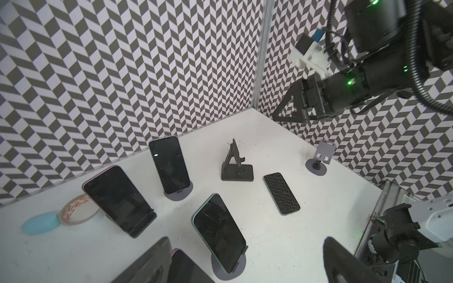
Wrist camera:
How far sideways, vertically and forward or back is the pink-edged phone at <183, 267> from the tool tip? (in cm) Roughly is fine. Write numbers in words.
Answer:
ten centimetres to the left, nineteen centimetres down, ten centimetres forward
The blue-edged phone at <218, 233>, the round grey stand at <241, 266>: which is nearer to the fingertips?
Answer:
the blue-edged phone
